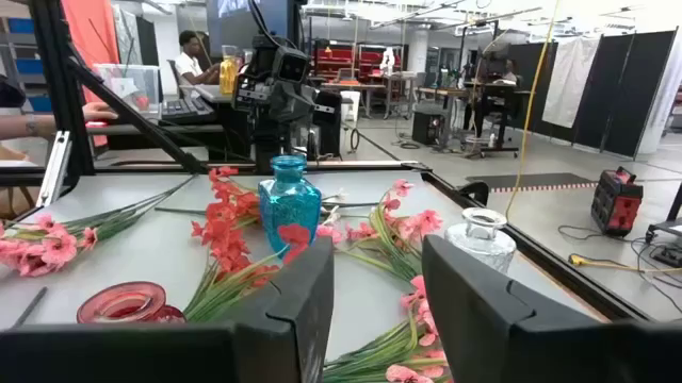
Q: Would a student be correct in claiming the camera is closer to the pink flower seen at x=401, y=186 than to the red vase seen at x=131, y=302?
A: no
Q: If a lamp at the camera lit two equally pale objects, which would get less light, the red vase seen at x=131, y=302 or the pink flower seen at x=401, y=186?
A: the pink flower
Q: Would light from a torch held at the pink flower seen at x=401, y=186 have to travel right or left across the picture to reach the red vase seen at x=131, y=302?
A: left
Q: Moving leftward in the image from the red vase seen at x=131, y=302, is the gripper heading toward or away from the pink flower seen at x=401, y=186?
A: away from
